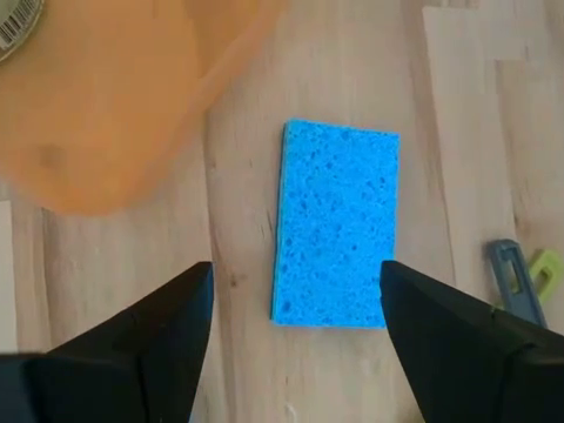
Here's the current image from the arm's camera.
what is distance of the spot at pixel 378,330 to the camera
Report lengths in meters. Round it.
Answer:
0.21 m
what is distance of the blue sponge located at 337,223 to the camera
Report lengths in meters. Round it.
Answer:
0.19 m
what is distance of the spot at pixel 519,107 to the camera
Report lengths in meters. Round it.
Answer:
0.25 m
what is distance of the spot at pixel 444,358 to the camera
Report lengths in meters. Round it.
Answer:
0.08 m
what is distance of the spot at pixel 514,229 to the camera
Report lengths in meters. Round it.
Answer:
0.24 m
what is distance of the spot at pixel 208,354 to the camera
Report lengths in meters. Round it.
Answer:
0.19 m
